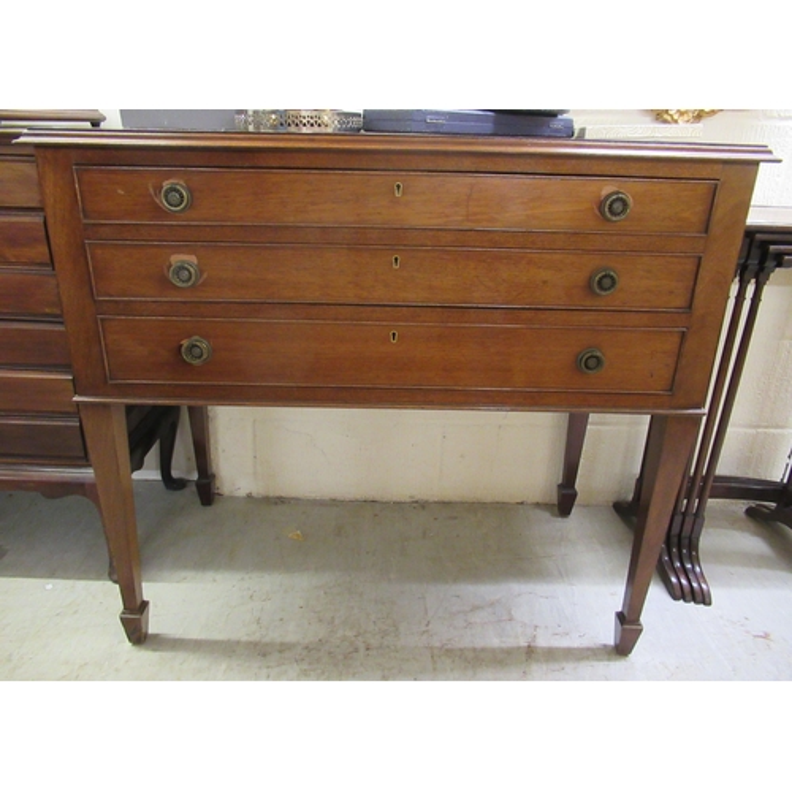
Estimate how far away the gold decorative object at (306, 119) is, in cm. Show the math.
Endpoints: (234, 120), (363, 120)
Physical size ≈ 20.0 cm
Size in pixels = 363 − 234 = 129 px
Focal length ≈ 590 px
Depth = focal length × physical size / size in pixels = 590 × 20.0 / 129 = 91.5 cm
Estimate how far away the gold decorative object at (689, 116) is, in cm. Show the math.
Endpoints: (651, 113), (718, 113)
Physical size ≈ 15.1 cm
Size in pixels = 718 − 651 = 67 px
Depth = focal length × physical size / size in pixels = 590 × 15.1 / 67 = 133.0 cm
